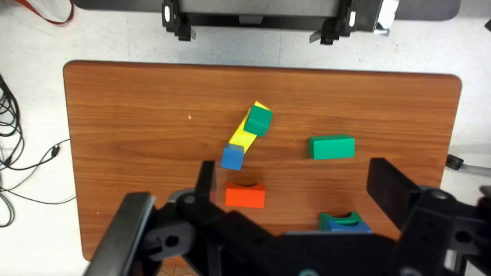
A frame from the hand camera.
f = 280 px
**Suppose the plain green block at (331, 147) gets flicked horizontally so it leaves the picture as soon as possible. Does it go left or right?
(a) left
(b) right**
b

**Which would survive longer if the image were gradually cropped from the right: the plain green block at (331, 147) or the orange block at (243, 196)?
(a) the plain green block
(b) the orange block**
b

